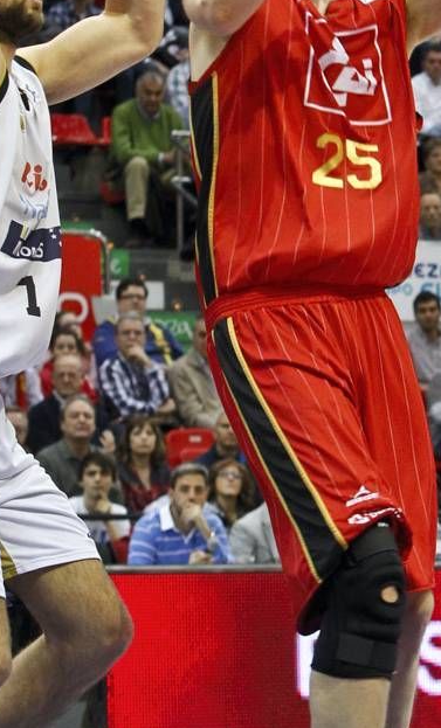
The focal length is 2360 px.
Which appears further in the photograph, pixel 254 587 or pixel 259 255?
pixel 254 587

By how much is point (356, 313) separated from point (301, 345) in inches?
7.0

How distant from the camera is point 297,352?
5.07m

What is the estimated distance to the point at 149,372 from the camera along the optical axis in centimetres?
1459

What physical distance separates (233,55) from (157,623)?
649 centimetres

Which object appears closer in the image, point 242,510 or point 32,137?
point 32,137

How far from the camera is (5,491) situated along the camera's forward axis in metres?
5.27

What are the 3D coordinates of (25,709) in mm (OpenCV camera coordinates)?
(-442, 785, 5414)

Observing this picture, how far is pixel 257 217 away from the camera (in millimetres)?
5141

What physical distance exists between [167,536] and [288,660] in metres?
1.28

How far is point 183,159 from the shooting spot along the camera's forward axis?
16.7 m

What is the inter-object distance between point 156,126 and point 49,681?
37.7 ft

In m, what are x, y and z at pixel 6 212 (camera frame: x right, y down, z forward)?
(-0.46, -0.33, 5.10)

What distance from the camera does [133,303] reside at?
14852 millimetres

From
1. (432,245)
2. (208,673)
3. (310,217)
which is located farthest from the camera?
(432,245)

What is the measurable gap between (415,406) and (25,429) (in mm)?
8007

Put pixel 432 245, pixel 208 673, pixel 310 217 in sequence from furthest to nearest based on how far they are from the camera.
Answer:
1. pixel 432 245
2. pixel 208 673
3. pixel 310 217

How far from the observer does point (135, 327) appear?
14.6 m

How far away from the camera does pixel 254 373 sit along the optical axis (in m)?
5.11

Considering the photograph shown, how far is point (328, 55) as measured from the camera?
522 cm

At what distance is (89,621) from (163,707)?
6.18m

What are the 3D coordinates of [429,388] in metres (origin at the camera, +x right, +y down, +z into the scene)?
(1.36, 0.16, 15.34)

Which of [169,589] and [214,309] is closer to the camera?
[214,309]
